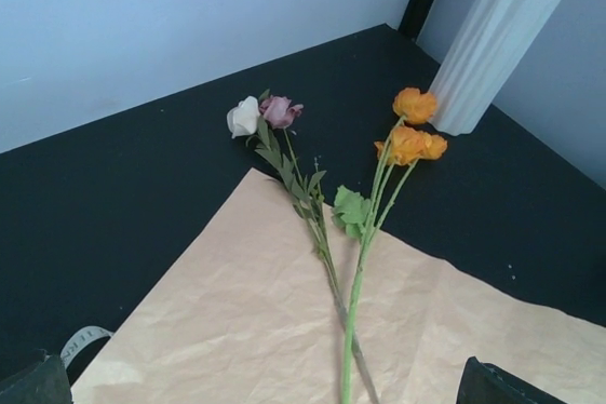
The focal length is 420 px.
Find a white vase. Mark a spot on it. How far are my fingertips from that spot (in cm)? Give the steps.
Where the fingertips would meet: pixel (264, 385), depth ≈ 9.6 cm
White vase: pixel (511, 10), depth ≈ 44.7 cm
Forward = object depth - fingertip depth = 44.7 - 9.6 = 35.1 cm
Right of the fingertips ≈ 26.7 cm
Down from the fingertips ≈ -27.8 cm
Straight-line distance = √(forward² + right² + down²) = √(35.1² + 26.7² + (-27.8)²) = 52.1 cm
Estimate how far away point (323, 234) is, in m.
0.469
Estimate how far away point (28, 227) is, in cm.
44.1
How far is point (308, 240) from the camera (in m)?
0.469
